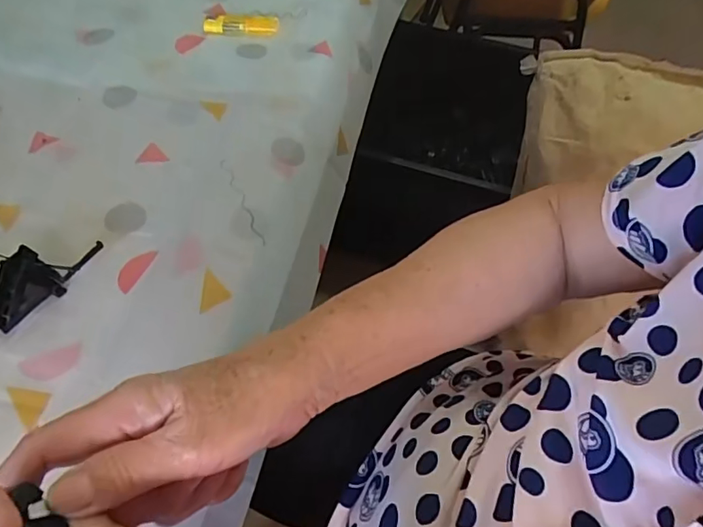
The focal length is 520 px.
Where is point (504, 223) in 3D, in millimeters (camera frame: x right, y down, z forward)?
(100, -26, 338)

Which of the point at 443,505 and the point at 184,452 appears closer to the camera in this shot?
the point at 184,452

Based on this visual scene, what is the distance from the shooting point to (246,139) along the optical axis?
0.459 m

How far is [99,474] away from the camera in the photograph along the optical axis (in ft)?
0.710

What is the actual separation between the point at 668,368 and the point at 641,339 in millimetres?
21

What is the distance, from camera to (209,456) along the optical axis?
0.222m

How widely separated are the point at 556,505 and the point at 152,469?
0.591 ft

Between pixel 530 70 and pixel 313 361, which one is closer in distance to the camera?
pixel 313 361

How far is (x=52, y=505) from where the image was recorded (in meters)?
0.210

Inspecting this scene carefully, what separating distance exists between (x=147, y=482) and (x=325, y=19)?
51.5cm

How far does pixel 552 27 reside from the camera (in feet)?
3.435

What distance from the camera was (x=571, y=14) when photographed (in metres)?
1.063

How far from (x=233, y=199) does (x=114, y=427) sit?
0.235m

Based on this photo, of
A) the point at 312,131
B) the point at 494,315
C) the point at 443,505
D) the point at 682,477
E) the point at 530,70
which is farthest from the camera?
the point at 530,70

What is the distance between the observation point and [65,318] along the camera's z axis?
1.207 feet

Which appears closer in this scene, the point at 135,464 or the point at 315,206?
the point at 135,464

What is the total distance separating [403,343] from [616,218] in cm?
13.9

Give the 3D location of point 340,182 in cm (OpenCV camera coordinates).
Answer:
(-1.0, -7.9, 50.0)

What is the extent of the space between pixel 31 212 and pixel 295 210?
0.212m

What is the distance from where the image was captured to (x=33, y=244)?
0.404 metres

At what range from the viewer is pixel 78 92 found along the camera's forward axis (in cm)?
49.4

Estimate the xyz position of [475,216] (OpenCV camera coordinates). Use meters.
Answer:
(0.084, -0.032, 0.352)

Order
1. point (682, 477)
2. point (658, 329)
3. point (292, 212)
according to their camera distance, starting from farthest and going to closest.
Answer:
1. point (292, 212)
2. point (658, 329)
3. point (682, 477)
